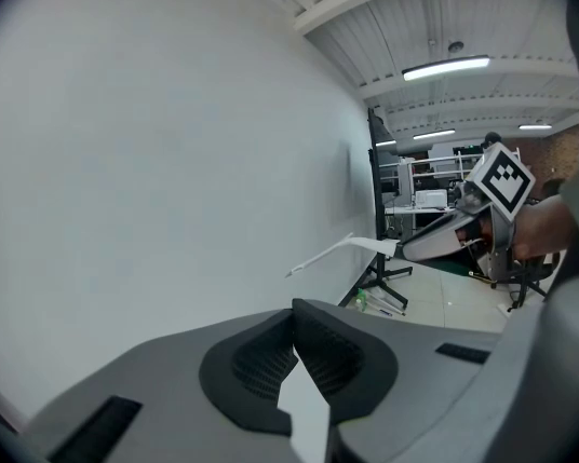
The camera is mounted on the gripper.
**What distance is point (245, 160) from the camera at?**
620 millimetres

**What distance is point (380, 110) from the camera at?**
2814 millimetres

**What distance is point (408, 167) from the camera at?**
1965 millimetres

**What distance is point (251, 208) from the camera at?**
649 millimetres

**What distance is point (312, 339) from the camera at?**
86 millimetres

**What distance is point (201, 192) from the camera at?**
501 millimetres

